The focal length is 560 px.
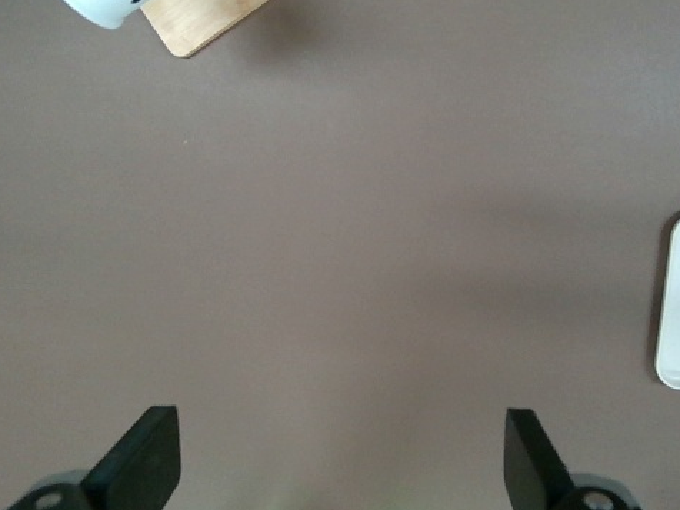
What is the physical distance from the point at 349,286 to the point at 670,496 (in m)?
0.494

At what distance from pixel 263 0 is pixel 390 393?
473 mm

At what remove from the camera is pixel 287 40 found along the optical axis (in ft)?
1.947

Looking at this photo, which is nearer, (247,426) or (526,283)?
(526,283)

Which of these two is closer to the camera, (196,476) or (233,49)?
(233,49)

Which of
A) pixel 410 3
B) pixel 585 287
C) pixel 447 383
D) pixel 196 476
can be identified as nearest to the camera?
pixel 410 3

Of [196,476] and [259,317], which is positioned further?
[196,476]

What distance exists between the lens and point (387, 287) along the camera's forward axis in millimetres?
652

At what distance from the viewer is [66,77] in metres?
0.622

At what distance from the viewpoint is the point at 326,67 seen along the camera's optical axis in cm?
59.7

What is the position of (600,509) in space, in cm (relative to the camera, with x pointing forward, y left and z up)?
(10.2, -4.9, -4.7)

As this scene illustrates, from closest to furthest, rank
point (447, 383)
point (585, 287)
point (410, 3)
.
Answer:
point (410, 3) → point (585, 287) → point (447, 383)

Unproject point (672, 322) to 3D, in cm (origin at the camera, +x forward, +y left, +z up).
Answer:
(63.1, -39.3, -8.0)

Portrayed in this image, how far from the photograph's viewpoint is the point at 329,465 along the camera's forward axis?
0.713m

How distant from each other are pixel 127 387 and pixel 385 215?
0.383m

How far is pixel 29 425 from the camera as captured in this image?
0.729m

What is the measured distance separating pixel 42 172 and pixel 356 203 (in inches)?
14.23

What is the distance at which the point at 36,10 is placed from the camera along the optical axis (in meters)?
0.607

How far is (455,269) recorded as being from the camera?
640 mm

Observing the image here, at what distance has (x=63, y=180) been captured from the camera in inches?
25.59

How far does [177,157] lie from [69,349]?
0.905ft

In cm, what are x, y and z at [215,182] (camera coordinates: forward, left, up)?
(63.7, 14.1, 8.4)

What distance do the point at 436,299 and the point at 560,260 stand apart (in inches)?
5.95
